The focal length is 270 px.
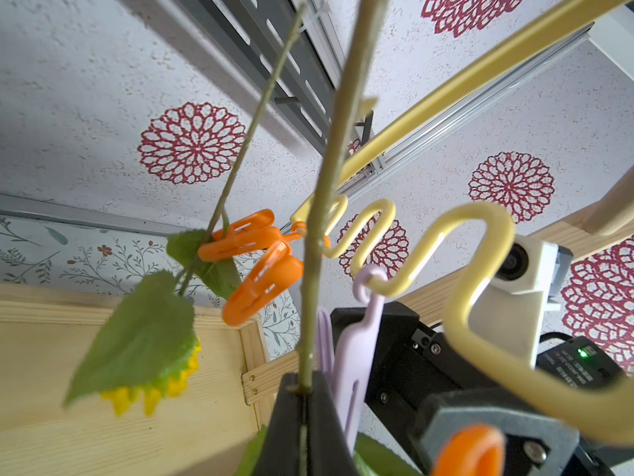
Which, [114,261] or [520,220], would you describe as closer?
[114,261]

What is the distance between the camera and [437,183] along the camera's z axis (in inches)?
28.82

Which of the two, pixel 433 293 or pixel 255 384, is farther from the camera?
pixel 255 384

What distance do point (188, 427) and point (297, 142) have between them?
0.481 metres

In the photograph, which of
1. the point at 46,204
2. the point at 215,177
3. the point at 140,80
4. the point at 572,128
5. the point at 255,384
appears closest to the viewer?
the point at 140,80

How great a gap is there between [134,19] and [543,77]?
0.858 metres

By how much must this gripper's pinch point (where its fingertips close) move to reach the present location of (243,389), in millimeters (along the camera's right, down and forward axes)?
(-129, 202, 374)

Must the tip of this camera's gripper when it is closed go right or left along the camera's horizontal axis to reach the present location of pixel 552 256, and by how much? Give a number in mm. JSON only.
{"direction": "right", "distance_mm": 133}

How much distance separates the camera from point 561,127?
0.641 metres

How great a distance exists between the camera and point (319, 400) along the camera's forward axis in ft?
0.254

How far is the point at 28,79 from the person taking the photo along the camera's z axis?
258 mm

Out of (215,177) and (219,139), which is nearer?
(219,139)

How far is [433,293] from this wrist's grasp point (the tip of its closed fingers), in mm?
316

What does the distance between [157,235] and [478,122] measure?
80.3cm

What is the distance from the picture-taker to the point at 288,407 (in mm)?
75

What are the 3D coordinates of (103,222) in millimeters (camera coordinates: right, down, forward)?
(-340, -23, 414)

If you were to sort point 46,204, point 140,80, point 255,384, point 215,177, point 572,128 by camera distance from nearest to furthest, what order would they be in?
point 140,80 < point 46,204 < point 255,384 < point 215,177 < point 572,128

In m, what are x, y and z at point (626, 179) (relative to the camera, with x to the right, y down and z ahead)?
(0.265, -0.047, 0.235)

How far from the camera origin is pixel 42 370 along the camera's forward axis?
26.5 cm

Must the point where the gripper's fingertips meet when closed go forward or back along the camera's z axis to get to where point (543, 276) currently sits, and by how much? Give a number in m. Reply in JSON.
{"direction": "forward", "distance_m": 0.054}

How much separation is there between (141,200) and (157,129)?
15.6 centimetres

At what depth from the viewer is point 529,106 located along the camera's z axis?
669 mm

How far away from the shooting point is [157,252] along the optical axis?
46.7 cm

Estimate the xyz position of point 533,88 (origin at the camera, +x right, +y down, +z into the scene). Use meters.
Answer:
(0.534, -0.346, 0.670)

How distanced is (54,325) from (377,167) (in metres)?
0.714

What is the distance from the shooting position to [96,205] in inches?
16.84

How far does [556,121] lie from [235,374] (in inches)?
34.65
